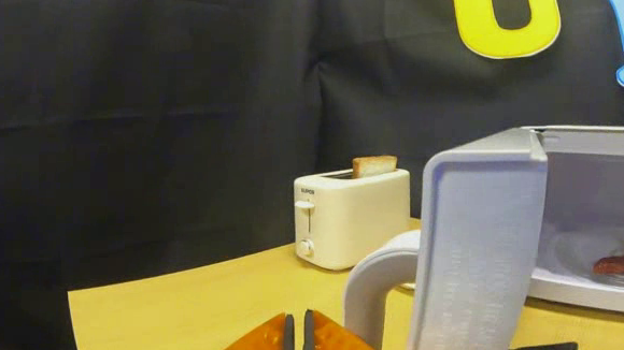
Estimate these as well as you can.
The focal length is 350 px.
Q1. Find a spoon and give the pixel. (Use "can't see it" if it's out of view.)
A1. can't see it

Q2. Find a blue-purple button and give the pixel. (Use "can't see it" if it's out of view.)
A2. can't see it

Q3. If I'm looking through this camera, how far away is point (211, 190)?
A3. 90.0cm

